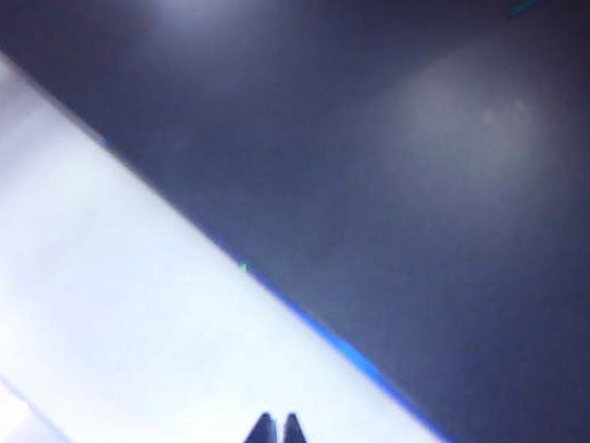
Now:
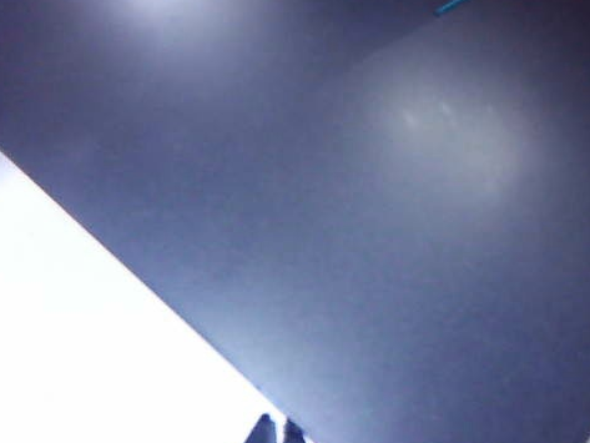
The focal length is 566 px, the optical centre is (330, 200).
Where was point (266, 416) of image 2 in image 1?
on the gripper
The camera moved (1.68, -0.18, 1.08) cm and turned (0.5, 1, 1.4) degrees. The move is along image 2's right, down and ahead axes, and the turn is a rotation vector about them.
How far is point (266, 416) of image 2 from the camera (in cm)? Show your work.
Match in image 1: it moves with the camera, so can't triangulate
Estimated depth: about 9.0 cm
